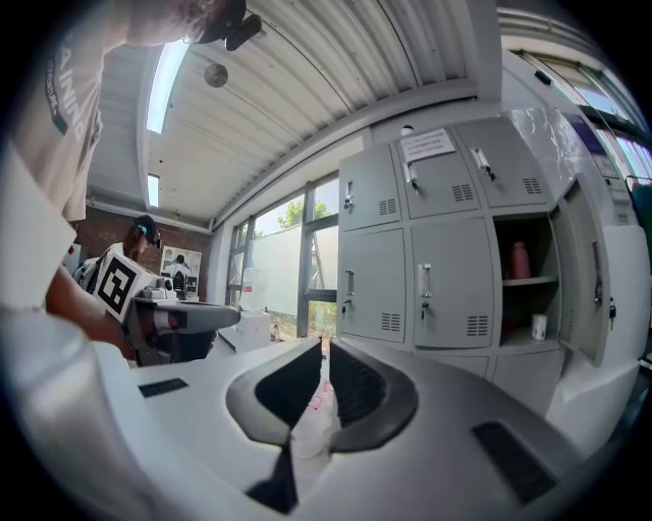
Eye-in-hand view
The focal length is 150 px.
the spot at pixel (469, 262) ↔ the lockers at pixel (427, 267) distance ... 0.14 m
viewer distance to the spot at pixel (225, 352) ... 2.01 m
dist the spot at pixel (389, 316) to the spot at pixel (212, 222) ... 4.75 m
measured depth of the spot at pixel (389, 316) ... 0.52 m
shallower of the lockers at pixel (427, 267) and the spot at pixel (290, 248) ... The lockers at pixel (427, 267)
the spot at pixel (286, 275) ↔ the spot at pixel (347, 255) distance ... 1.58 m
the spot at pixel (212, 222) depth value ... 3.56 m
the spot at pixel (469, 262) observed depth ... 0.39 m
